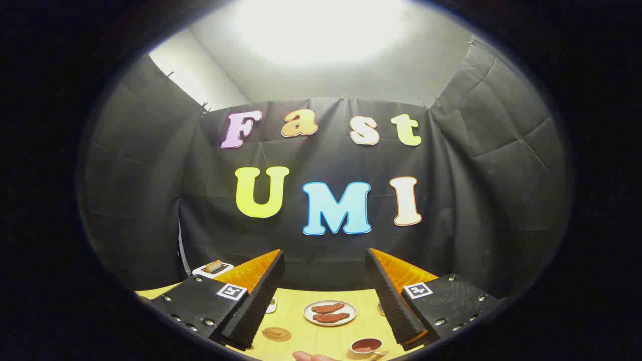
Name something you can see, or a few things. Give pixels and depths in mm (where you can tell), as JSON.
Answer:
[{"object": "person", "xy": [308, 356]}, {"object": "white toaster", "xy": [212, 269], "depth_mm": 485}, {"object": "yellow table", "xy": [296, 323]}, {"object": "white plate", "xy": [329, 312]}, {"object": "round brown coaster", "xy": [276, 334]}, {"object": "small white cup", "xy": [366, 345]}]

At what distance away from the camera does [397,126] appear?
3.068 ft

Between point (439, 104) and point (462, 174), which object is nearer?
point (462, 174)

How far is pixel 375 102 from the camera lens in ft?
3.293

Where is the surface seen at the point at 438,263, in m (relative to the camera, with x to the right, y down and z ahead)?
(0.664, 0.521, 0.704)

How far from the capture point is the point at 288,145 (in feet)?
2.909

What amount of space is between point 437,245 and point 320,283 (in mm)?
700

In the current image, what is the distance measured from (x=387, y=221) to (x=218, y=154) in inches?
42.96

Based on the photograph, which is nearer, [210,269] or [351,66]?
[210,269]

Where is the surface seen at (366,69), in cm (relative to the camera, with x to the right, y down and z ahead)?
(47.6, -158.9, 142.0)

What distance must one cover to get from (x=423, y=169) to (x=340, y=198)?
543 mm

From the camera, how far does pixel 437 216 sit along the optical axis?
0.781 meters

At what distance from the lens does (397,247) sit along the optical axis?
77.4 centimetres

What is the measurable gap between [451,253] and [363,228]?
58.5 centimetres

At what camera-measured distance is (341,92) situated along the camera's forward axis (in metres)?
1.842

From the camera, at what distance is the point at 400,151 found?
0.899 m

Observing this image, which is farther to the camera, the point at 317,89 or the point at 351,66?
the point at 317,89

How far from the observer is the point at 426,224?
804 millimetres
